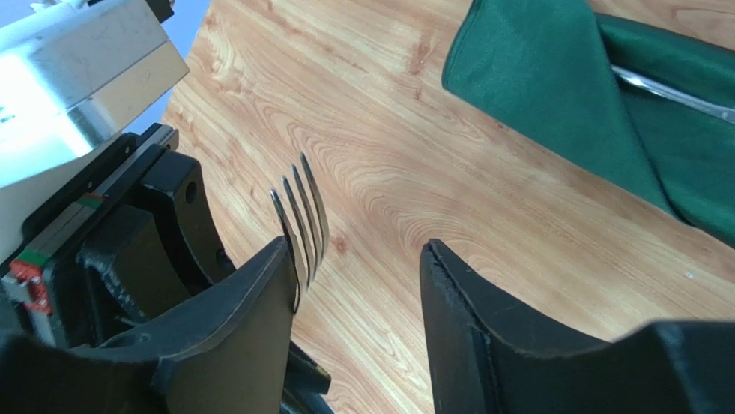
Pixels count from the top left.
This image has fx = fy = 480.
| far object the surface at <552, 323> vs the surface at <625, 196> | the surface at <625, 196> |
| the surface at <282, 97> or the surface at <525, 172> nearer camera | the surface at <525, 172> |
| camera-nearest of the surface at <471, 74> and the surface at <394, 200> | the surface at <471, 74> |
| est. distance the surface at <552, 323> to the surface at <471, 74> | 0.27 m |
| the surface at <42, 34> depth | 0.10 m |
